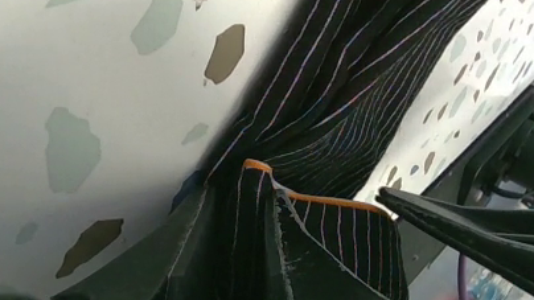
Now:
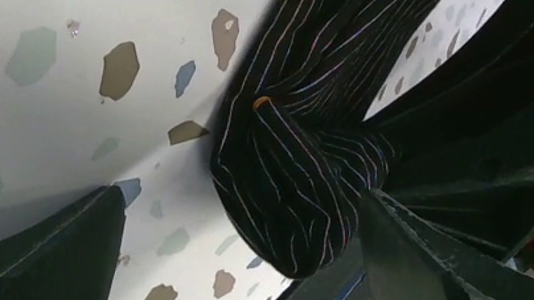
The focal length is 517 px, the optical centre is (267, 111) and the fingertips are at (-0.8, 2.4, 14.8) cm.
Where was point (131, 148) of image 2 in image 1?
[216, 138]
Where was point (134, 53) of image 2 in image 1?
[242, 37]
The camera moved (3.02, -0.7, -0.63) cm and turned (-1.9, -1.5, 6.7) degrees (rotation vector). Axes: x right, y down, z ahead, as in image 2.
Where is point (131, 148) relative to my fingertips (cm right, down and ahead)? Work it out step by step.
Same point in image 1: (216, 138)
Lens distortion: small
Without the rotation = (216, 138) rotated by (1.9, 1.5, -6.7) degrees = (232, 126)
Disparity in x = 232 − 131 = 101 px
Pixels from centre = 232 − 267 = -35 px
Depth = (focal length × move right − pixels from centre × move ahead) / disparity = (517 × 3.02 − (-35) × (-0.63)) / 101 = (1561.34 − 22.05) / 101 = 1539.29 / 101 = 15.2 cm
Right of the camera = (x − centre x) × depth / focal length = (131 − 267) × 15.2 / 517 = -4.0 cm
Down from the camera = (y − centre y) × depth / focal length = (148 − 111) × 15.2 / 517 = 1.1 cm
Offset = (right, down, depth) − fingertips = (-4.0, 1.1, 15.2) − (-0.8, 2.4, 14.8) = (-3.2, -1.3, 0.4) cm
Between the fingers? maybe
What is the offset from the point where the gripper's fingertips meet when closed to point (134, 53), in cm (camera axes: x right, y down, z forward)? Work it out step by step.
Same point in image 1: (242, 37)
Lens distortion: small
Without the rotation = (242, 37) rotated by (1.9, 1.5, -6.7) degrees = (246, 22)
Disparity in x = 246 − 134 = 112 px
Pixels from centre = 246 − 267 = -21 px
Depth = (focal length × move right − pixels from centre × move ahead) / disparity = (517 × 3.02 − (-21) × (-0.63)) / 112 = (1561.34 − 13.23) / 112 = 1548.11 / 112 = 13.8 cm
Right of the camera = (x − centre x) × depth / focal length = (134 − 267) × 13.8 / 517 = -3.6 cm
Down from the camera = (y − centre y) × depth / focal length = (53 − 111) × 13.8 / 517 = -1.5 cm
Offset = (right, down, depth) − fingertips = (-3.6, -1.5, 13.8) − (-0.8, 2.4, 14.8) = (-2.8, -3.9, -1.0) cm
Between the fingers? no
